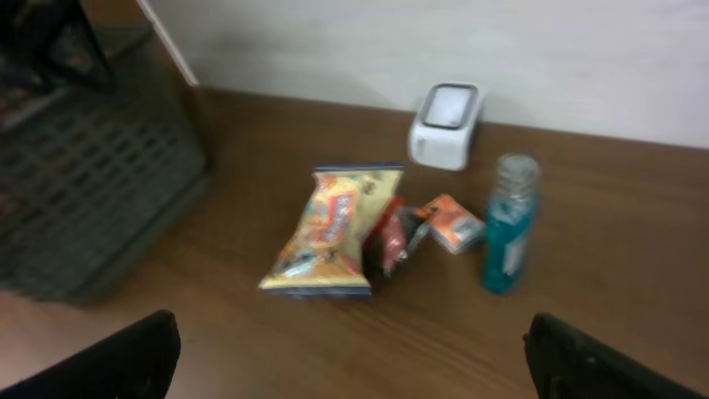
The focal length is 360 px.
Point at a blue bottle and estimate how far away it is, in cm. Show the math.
Position in the image: (513, 205)
Edges: (486, 218), (529, 228)
Size in the image = √((529 − 486)² + (228 − 218)²) = 44 px
True size ≈ 4.1 cm
Depth = focal length × true size / size in the image = 360 × 4.1 / 44 = 33.5 cm
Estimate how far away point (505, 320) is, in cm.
39.8
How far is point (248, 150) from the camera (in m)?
0.763
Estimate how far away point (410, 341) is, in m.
0.407
